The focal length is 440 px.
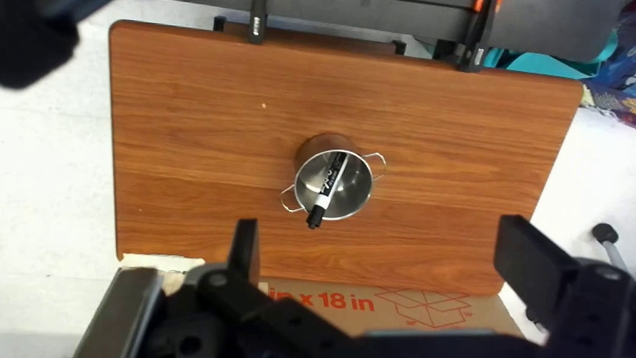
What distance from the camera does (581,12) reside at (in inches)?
21.65

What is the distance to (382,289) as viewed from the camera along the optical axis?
0.672 metres

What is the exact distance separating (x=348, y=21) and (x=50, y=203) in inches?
49.55

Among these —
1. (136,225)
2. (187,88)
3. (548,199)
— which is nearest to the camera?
(187,88)

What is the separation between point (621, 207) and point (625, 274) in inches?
62.77

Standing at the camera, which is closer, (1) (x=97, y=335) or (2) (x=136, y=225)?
(1) (x=97, y=335)

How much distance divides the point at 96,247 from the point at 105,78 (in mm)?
594

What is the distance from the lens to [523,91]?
0.569 metres

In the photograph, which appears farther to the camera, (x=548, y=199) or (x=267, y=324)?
(x=548, y=199)

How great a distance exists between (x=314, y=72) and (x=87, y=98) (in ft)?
3.172

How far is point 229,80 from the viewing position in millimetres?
541

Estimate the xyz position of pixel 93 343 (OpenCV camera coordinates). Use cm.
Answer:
(-4.6, 3.4, 8.8)

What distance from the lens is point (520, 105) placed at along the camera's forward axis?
1.894 ft

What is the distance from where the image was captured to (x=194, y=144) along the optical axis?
0.573 metres

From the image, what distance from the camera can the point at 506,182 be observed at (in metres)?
0.624

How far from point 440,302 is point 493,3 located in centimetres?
41.9

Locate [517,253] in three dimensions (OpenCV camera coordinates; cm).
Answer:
(6.6, 2.5, 14.8)

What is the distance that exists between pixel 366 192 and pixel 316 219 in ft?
0.248

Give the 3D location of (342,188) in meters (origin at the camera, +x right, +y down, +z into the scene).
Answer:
(0.033, 0.013, 0.598)

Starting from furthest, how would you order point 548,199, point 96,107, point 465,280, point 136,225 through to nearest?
point 548,199 > point 96,107 > point 465,280 > point 136,225

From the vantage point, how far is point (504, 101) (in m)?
0.574

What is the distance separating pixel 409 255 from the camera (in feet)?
2.182
